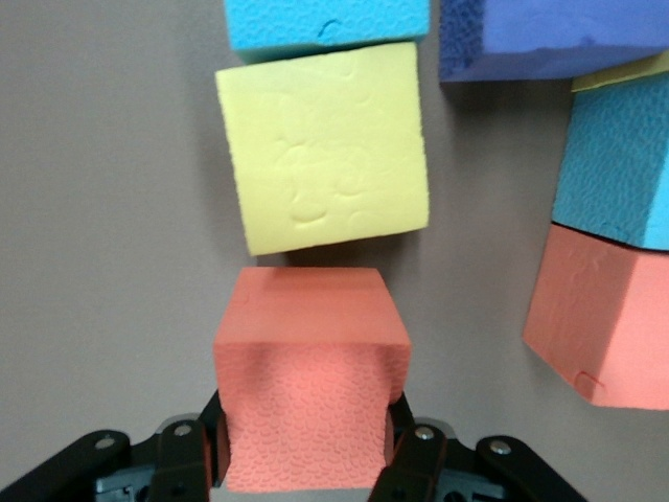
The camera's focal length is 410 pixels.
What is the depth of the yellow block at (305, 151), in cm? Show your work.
True span ~ 6.0 cm
Endpoints: (233, 163), (420, 134)
Apparent span = sqrt((420 - 233)**2 + (163 - 134)**2) = 189 px
Distance from the camera = focal length * true span / apparent span = 410 * 6.0 / 189 = 13.0 cm
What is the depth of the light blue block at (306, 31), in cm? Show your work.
True span ~ 5.8 cm
Endpoints: (228, 31), (427, 31)
Apparent span = 427 - 228 = 199 px
Distance from the camera = focal length * true span / apparent span = 410 * 5.8 / 199 = 11.9 cm
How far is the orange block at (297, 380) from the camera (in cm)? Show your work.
True span ~ 5.7 cm
Endpoints: (217, 380), (404, 380)
Apparent span = 404 - 217 = 187 px
Distance from the camera = focal length * true span / apparent span = 410 * 5.7 / 187 = 12.5 cm
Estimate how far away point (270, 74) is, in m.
0.123
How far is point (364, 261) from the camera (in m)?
0.200
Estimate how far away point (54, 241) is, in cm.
19.4
